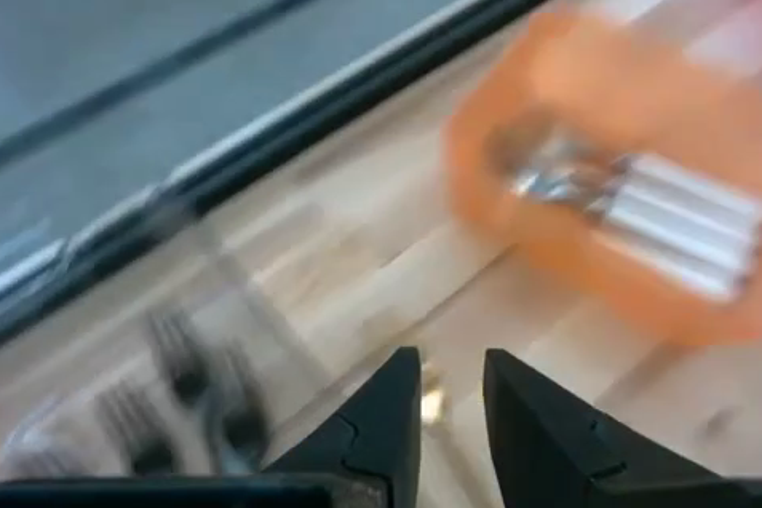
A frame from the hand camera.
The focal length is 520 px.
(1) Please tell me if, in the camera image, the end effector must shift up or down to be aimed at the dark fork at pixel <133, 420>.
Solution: Down
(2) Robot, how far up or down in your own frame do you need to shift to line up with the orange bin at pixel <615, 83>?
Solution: 6.0cm up
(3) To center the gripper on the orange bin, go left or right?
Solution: Right
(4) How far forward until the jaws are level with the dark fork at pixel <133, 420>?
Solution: 13.2cm
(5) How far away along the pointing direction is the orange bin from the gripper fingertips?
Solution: 24.0cm
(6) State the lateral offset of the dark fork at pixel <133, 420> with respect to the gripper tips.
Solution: 15.4cm left
